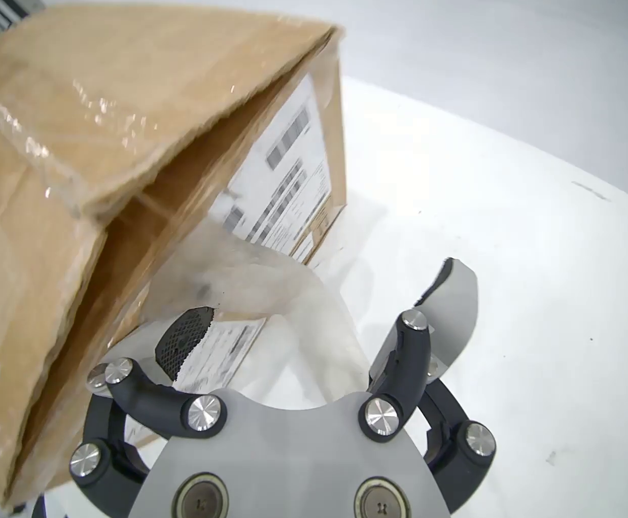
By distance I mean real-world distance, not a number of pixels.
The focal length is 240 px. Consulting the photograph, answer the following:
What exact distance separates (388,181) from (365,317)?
0.449 feet

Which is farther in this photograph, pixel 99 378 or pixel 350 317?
pixel 350 317

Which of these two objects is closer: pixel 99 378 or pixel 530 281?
pixel 99 378

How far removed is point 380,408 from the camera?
0.195 feet

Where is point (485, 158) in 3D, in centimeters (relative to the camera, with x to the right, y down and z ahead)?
(16.9, -9.9, 23.4)

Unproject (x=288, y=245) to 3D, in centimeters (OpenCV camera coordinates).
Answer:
(-2.0, -0.9, 17.7)

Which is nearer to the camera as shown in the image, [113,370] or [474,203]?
[113,370]

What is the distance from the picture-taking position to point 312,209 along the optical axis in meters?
0.18

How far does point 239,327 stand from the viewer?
0.601ft

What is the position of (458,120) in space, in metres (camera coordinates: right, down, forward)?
(0.154, -0.147, 0.249)

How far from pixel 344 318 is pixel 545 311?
0.546 ft

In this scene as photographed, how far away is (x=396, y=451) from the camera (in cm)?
5.5

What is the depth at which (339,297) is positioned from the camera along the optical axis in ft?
0.74

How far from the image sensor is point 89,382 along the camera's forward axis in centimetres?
7.1

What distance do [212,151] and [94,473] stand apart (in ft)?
0.33

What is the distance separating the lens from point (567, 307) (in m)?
0.19

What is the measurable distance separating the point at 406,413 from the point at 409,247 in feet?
0.59

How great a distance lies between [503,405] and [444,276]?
17.0 centimetres

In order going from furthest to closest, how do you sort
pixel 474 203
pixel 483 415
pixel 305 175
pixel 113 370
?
pixel 474 203 > pixel 483 415 > pixel 305 175 > pixel 113 370

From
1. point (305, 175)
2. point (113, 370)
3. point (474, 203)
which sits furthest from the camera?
point (474, 203)

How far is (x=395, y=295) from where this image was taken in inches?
8.56

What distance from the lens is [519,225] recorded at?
0.21m

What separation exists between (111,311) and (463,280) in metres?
0.12
